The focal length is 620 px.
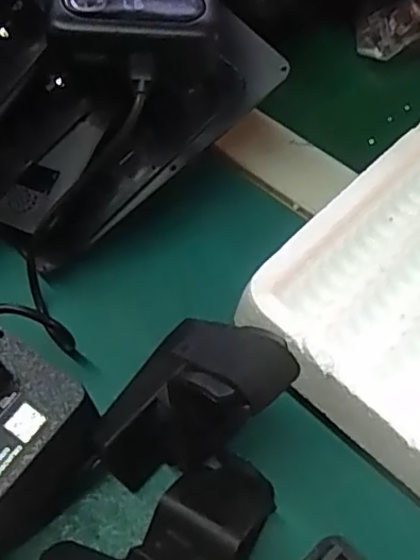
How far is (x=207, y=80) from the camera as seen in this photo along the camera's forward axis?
10.93 inches

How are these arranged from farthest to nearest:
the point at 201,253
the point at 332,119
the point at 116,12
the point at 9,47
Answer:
1. the point at 332,119
2. the point at 201,253
3. the point at 9,47
4. the point at 116,12

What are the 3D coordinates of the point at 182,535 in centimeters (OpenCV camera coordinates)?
(-1.0, 9.1, 22.3)

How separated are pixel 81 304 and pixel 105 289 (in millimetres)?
14

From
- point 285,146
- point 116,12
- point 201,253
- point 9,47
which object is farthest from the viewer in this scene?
point 285,146

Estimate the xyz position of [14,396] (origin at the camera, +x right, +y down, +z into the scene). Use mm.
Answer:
(-70, 42, 221)

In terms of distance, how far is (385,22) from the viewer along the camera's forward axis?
382 mm

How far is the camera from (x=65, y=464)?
0.25 metres

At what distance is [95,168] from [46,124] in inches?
1.57

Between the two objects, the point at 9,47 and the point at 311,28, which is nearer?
the point at 9,47

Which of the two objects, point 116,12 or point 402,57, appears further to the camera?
point 402,57

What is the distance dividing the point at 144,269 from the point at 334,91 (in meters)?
0.20

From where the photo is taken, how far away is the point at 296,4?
0.34 m

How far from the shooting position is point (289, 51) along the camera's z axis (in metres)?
0.38

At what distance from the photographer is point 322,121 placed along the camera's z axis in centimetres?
43.5

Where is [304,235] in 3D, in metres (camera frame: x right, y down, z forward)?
(0.040, -0.019, 0.268)

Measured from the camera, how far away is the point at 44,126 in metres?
0.28

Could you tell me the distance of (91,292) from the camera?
0.976ft

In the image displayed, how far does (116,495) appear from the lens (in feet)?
0.83

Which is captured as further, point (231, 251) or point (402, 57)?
point (402, 57)

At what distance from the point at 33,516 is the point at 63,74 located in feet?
0.61

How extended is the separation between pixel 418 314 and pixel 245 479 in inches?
3.98
